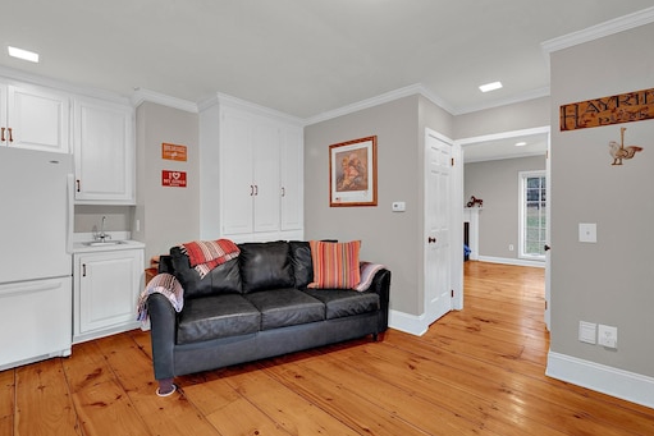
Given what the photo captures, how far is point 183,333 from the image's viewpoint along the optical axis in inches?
81.4

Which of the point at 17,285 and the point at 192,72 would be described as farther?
the point at 192,72

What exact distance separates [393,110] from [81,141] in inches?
127

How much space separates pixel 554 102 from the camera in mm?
2496

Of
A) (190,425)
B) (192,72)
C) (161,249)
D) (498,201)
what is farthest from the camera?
(498,201)

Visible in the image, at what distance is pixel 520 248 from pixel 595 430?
6.15 m

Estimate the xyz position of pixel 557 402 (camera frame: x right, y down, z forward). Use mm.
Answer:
(1484, 1207, 2178)

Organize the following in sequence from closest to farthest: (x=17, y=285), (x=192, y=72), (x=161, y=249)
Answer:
(x=17, y=285) → (x=192, y=72) → (x=161, y=249)

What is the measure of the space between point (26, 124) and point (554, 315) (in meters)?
4.73

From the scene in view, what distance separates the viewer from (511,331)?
3385mm

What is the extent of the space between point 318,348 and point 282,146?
8.17 feet

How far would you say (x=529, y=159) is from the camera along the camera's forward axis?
7286mm

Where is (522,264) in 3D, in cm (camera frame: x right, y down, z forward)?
(429, 103, 732)

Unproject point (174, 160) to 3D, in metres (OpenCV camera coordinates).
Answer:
(-1.75, -0.65, 3.32)

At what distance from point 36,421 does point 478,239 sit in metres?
8.27

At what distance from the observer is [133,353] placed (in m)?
2.55

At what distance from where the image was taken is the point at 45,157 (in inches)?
87.6

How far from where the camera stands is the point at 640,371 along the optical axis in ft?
7.27

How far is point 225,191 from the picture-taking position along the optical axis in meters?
3.34

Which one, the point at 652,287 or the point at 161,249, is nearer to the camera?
the point at 652,287

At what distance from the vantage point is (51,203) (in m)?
2.26

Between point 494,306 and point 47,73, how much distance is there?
5595mm

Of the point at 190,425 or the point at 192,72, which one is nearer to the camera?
the point at 190,425
